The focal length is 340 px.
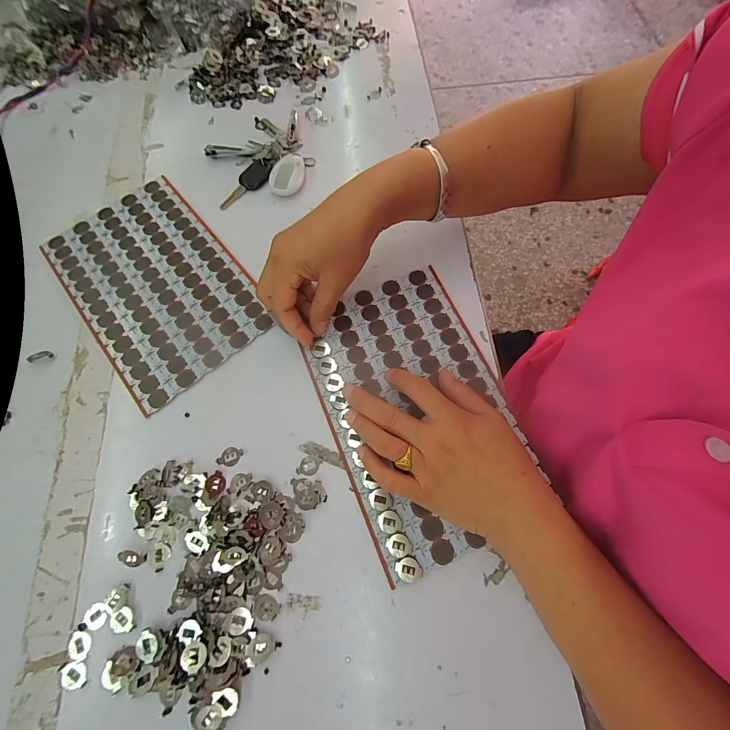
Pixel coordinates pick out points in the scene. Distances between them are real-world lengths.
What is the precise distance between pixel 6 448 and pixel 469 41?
2273mm

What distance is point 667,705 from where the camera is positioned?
7.47 inches

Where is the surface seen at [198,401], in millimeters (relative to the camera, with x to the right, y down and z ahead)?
(-155, 35, 314)

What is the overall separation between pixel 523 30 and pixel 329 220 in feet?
7.27

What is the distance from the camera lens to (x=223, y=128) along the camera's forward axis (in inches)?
16.91

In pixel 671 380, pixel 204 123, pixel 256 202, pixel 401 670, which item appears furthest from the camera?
pixel 204 123

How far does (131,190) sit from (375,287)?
1.055ft

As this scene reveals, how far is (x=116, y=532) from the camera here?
276 millimetres

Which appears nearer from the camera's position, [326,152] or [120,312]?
[120,312]

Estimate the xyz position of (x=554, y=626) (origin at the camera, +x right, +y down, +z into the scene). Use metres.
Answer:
(0.124, 0.172, 0.220)

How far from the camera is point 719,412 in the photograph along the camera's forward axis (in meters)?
0.16

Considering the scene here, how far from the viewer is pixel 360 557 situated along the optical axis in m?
0.27

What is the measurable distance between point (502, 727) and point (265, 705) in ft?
0.54

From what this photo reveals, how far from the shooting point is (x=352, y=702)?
0.778 ft

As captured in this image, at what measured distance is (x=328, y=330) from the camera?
0.33 metres

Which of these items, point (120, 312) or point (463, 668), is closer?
point (463, 668)

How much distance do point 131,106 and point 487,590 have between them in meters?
0.69

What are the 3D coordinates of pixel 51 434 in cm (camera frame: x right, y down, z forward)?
(-28.6, 6.4, 30.7)

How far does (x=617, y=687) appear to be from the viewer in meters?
0.20

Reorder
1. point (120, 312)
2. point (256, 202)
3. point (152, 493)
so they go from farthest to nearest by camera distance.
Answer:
1. point (256, 202)
2. point (120, 312)
3. point (152, 493)

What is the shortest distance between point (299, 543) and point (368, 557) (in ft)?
0.19

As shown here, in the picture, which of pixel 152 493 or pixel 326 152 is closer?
pixel 152 493

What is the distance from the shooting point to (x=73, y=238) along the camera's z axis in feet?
1.24
